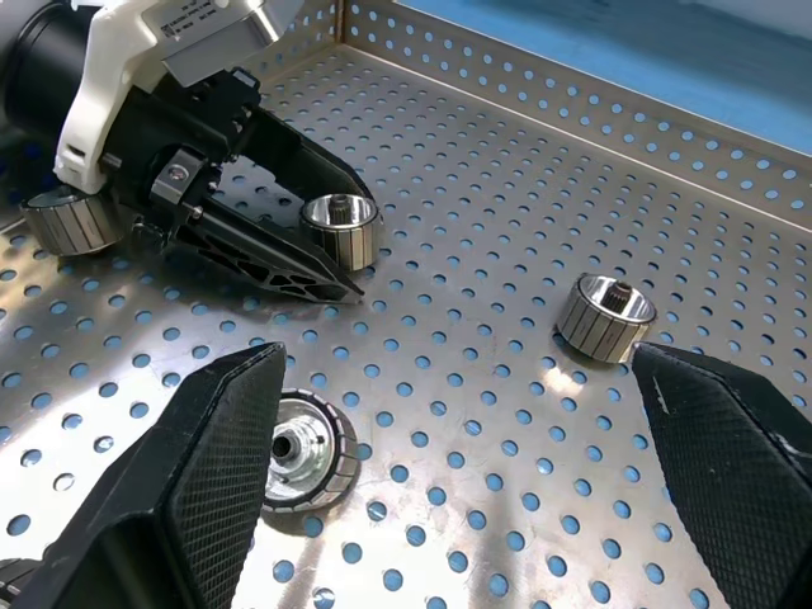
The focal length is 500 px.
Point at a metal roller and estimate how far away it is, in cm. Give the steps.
Position in the image: (607, 316)
Edge pixels: (581, 350), (627, 283)
Size in the image = √((627 − 581)² + (350 − 283)²) = 81 px
Physical size ≈ 3.4 cm
Distance from the camera = focal length × physical size ÷ size in the image = 500 × 3.4 ÷ 81 = 21.0 cm
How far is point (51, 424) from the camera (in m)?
0.172
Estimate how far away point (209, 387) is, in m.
0.075
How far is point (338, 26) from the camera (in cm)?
36.5
